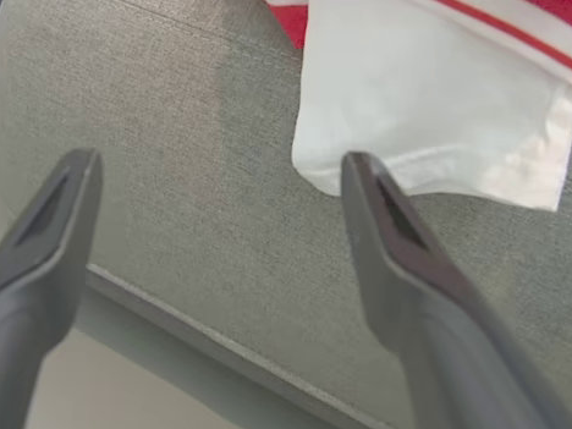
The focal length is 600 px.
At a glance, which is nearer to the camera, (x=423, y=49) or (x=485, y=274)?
(x=423, y=49)

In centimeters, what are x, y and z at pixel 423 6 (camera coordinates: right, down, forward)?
(5.7, -8.5, 24.3)

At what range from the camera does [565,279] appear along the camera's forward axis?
310mm

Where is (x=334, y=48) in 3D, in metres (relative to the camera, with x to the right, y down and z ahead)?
(0.022, -0.076, 0.268)

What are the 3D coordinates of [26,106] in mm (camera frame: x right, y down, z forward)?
(-172, -71, 370)

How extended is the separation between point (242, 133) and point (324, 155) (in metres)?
0.059

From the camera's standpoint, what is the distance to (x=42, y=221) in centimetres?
8.4

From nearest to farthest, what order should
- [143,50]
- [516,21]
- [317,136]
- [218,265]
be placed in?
[516,21], [317,136], [143,50], [218,265]

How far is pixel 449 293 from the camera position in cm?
8.1

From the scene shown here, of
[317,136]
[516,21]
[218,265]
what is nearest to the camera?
[516,21]

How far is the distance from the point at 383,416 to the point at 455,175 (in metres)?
0.208

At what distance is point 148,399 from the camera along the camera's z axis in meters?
0.506

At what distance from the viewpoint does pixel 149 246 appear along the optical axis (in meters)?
0.394

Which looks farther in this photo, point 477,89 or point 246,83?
point 246,83

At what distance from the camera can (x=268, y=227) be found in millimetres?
344

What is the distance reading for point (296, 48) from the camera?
0.318 meters

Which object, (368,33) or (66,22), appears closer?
(368,33)

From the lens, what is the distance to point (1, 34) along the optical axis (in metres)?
0.368

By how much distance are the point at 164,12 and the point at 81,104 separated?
3.06 inches

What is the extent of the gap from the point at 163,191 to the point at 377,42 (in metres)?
0.164

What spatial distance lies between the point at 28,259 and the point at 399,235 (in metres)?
0.053

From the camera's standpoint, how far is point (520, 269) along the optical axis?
0.313m

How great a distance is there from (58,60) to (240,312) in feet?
0.657
